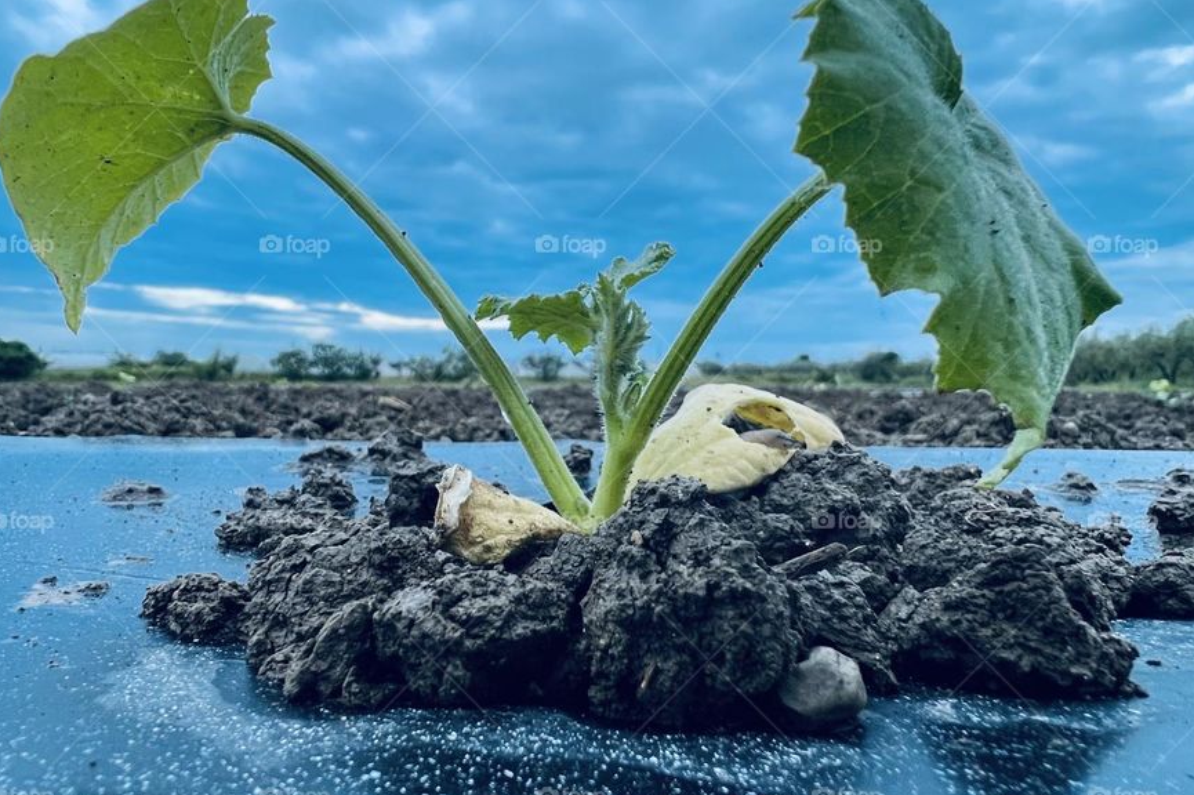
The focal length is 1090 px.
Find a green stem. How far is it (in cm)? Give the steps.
Pixel: (447, 313)
Edge pixels: (253, 116), (588, 522)
Span in pixels = √((588 − 253)² + (522 − 116)²) = 526 px
Real span ≈ 10.2 cm
Distance = focal length × real span / span in pixels = 1090 × 10.2 / 526 = 21.1 cm
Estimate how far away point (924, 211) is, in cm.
14.2
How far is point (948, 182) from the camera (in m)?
0.143
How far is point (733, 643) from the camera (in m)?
0.148
